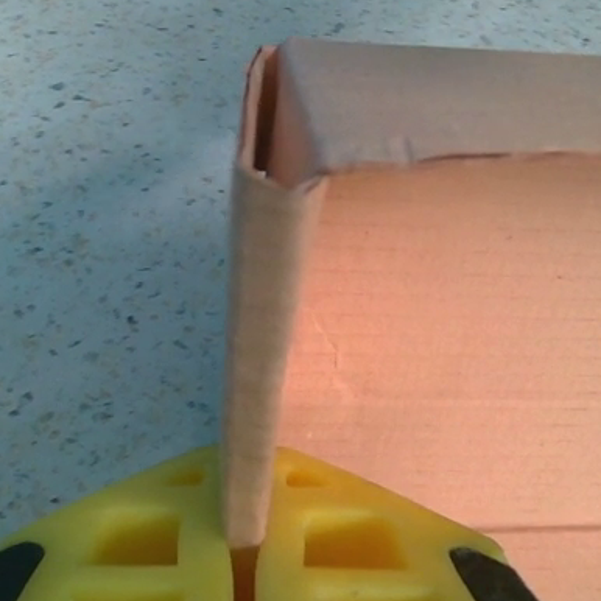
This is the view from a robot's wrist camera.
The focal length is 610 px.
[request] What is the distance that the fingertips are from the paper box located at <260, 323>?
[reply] 4.9 cm
